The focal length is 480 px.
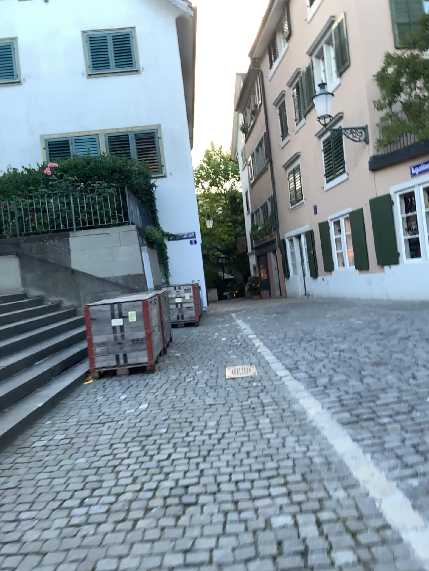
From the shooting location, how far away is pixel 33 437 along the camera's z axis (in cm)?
389

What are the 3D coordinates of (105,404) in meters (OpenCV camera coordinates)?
(-1.07, 1.23, 4.70)

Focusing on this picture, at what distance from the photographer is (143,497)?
2752 millimetres

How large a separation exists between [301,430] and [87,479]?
1.56 metres

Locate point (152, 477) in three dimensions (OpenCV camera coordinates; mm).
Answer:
(-388, 1250, 3006)

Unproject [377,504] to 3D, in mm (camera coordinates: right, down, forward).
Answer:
(833, 1143, 2422)

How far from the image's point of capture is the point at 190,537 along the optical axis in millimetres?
2303

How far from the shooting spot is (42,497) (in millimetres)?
2852

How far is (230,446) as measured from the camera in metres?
3.41

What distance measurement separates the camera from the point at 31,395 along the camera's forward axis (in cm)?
471

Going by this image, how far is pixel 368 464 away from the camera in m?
2.88

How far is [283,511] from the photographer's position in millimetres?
2469

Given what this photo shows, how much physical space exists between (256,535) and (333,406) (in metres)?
1.92

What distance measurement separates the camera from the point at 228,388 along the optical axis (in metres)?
4.91
